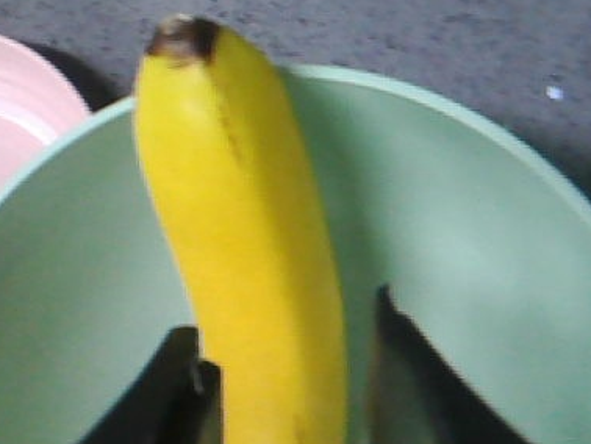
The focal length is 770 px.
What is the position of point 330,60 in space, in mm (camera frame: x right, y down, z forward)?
(14, -64, 299)

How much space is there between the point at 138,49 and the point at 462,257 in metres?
0.166

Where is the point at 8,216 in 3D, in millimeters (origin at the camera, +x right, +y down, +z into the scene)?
(-82, -2, 218)

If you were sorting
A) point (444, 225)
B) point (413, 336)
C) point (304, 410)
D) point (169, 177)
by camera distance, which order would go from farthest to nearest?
1. point (444, 225)
2. point (304, 410)
3. point (169, 177)
4. point (413, 336)

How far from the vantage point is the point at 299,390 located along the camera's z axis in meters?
0.205

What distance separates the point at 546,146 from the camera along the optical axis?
0.894 ft

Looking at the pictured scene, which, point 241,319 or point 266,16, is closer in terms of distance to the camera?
point 241,319

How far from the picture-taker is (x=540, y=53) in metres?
0.279

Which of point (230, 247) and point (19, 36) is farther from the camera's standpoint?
point (19, 36)

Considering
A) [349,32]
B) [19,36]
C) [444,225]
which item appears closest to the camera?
[444,225]

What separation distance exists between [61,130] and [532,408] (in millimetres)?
203

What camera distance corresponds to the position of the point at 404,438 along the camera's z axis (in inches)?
3.57

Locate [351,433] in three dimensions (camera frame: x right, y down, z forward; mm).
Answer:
(18, 69, 258)

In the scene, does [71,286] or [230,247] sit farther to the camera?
[71,286]

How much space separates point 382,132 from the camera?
8.23 inches

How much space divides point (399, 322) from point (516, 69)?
19.2cm

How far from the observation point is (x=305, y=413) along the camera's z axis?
209 mm

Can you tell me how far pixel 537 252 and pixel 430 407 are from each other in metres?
0.132

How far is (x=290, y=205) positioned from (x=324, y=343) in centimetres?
4.2

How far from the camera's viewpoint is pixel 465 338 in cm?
25.2

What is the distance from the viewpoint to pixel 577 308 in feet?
0.672

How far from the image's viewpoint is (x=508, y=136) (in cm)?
17.9

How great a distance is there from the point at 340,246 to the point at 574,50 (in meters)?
0.112
